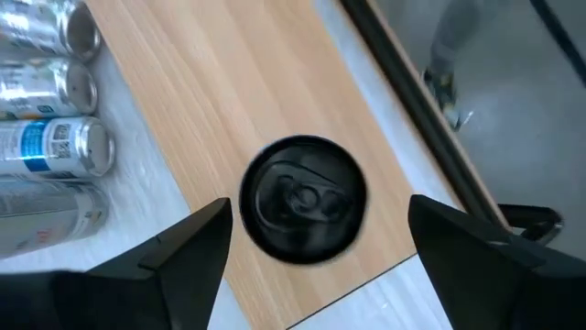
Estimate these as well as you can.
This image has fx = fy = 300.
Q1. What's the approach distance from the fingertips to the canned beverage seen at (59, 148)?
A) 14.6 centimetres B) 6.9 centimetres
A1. A) 14.6 centimetres

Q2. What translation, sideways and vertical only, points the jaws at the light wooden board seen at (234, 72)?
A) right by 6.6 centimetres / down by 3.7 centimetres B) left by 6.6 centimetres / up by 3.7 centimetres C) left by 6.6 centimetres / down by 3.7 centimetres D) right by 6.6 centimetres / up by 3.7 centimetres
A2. B) left by 6.6 centimetres / up by 3.7 centimetres

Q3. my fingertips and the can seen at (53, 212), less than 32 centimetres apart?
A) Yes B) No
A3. A) Yes

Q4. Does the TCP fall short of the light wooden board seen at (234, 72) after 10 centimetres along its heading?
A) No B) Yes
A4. B) Yes

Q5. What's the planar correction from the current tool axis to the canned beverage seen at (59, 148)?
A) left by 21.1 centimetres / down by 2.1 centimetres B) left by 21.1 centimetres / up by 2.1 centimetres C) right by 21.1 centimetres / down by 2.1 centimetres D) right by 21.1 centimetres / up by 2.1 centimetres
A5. A) left by 21.1 centimetres / down by 2.1 centimetres

